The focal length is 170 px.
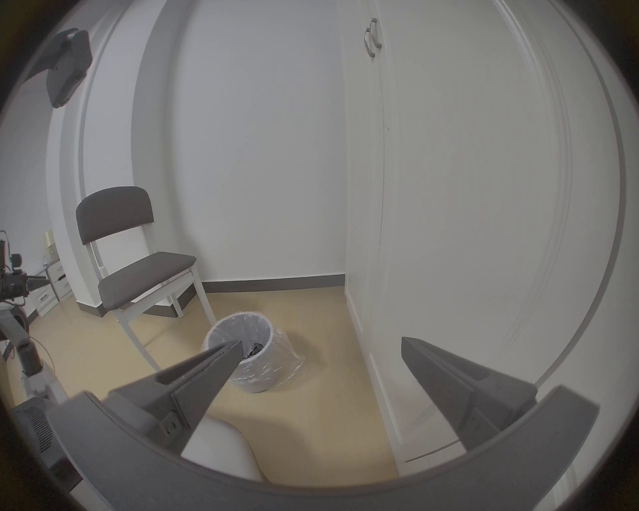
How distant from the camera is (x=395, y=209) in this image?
1.095 feet

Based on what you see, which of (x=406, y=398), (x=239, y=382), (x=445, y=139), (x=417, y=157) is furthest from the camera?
(x=239, y=382)

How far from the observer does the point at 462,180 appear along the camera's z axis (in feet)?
0.52

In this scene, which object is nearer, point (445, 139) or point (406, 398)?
point (445, 139)

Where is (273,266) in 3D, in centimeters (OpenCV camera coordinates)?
(-30.5, 7.0, 108.7)

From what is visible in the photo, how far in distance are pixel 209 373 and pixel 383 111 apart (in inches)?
19.04

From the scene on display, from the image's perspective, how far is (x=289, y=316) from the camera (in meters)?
0.91

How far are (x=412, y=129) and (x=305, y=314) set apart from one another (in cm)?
91.7

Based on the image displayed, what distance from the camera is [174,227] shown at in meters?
0.90

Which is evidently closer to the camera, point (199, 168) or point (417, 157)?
point (417, 157)

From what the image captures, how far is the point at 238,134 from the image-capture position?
2.495ft

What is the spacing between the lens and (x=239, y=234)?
0.98 m

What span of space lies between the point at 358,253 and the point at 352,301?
26.1 centimetres

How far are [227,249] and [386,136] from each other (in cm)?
103.5

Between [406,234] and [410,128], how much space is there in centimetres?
19.2

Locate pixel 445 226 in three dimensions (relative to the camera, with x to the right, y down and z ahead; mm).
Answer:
(170, -40, 201)

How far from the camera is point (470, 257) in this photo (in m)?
0.17

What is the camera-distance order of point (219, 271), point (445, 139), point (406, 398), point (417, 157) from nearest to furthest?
point (445, 139), point (417, 157), point (406, 398), point (219, 271)

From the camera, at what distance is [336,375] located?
593mm

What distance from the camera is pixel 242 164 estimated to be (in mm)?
829

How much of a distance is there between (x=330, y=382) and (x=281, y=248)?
76.3 centimetres

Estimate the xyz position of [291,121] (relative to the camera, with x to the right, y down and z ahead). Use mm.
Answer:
(-157, -715, 763)

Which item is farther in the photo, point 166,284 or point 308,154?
point 308,154
